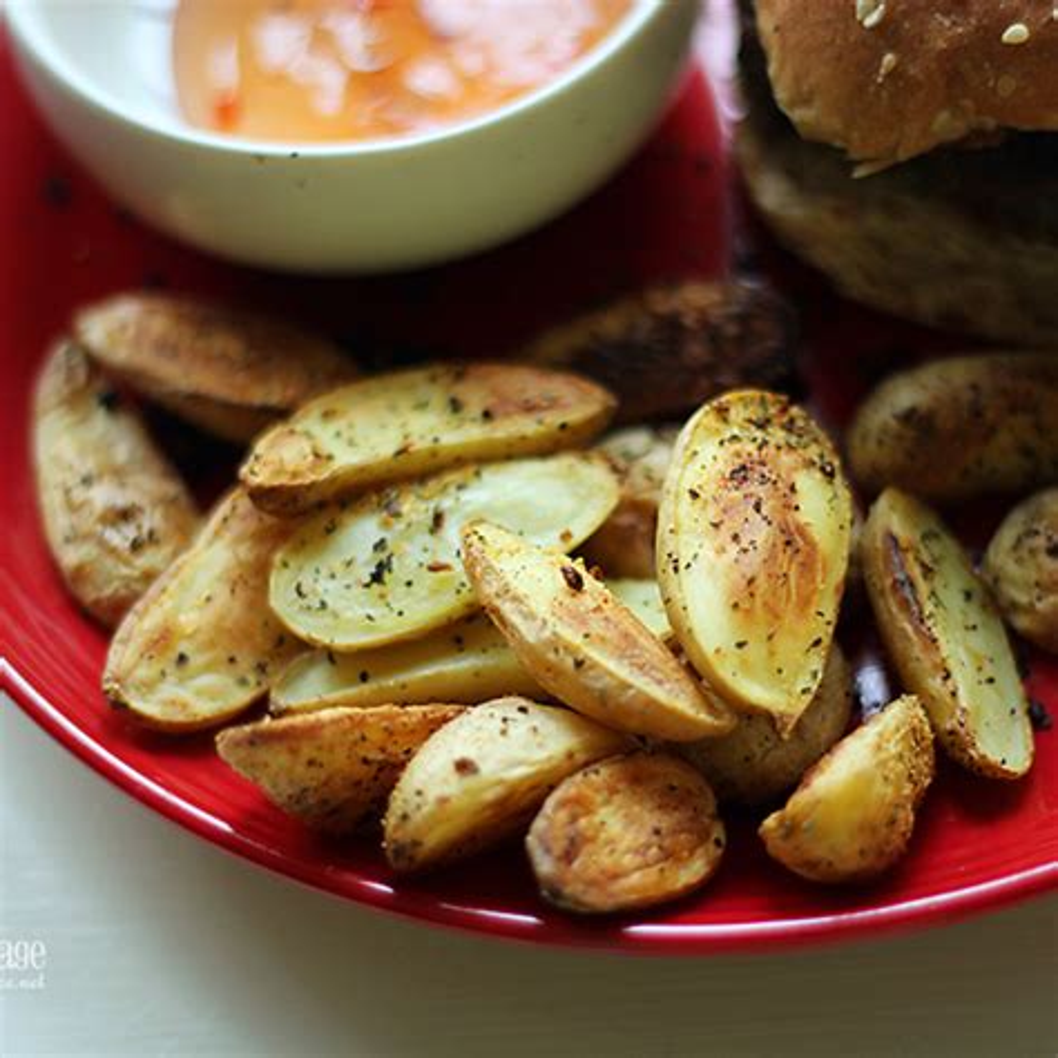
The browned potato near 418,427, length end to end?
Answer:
That's around 6.0 centimeters.
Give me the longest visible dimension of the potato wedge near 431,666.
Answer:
About 6.2 centimeters.
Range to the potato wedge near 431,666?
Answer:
The depth is 41.4 centimeters.
